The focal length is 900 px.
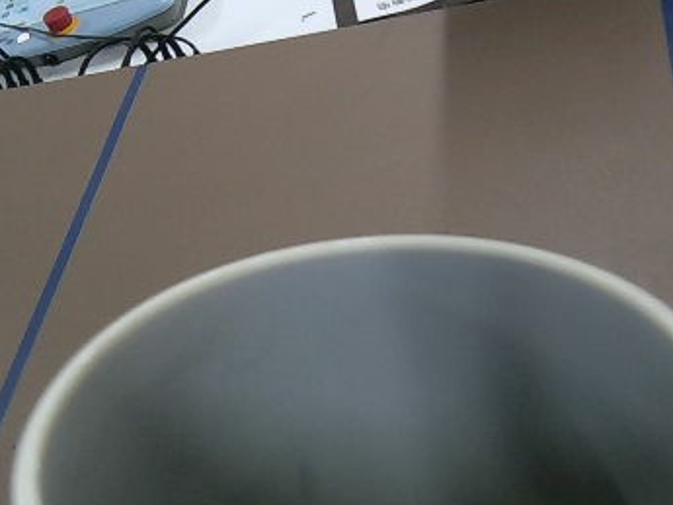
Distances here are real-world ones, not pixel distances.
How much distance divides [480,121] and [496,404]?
454 mm

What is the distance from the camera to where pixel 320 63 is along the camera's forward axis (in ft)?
2.158

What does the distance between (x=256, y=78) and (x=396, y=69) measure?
110 millimetres

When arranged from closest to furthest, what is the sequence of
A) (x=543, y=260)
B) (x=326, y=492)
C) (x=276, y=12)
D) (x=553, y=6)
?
1. (x=543, y=260)
2. (x=326, y=492)
3. (x=553, y=6)
4. (x=276, y=12)

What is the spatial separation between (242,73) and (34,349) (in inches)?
10.21

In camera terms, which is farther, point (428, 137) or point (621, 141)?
point (428, 137)

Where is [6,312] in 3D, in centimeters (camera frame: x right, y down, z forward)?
(-21.4, 3.9, 58.5)

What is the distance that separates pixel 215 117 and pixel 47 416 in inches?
22.04

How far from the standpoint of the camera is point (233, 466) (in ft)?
0.433

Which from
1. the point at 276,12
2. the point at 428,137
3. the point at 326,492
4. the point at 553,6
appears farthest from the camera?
the point at 276,12

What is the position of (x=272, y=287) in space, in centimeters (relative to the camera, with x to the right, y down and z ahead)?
(-0.9, 0.5, 12.4)

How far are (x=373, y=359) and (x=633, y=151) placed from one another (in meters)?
0.423

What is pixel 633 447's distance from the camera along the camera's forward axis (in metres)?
0.119

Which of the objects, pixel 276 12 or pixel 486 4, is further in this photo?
pixel 276 12

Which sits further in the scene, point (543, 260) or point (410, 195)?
point (410, 195)

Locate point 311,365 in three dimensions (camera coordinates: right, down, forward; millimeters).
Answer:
(-4, 16, 130)

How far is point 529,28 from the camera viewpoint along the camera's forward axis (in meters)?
0.611

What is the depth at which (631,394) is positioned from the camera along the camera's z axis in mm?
117

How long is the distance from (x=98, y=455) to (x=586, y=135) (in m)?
0.465

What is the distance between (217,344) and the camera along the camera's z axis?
124 millimetres

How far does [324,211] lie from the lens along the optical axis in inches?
21.94

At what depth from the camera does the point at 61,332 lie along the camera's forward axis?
55.8 cm

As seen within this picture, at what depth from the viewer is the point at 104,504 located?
0.114 meters
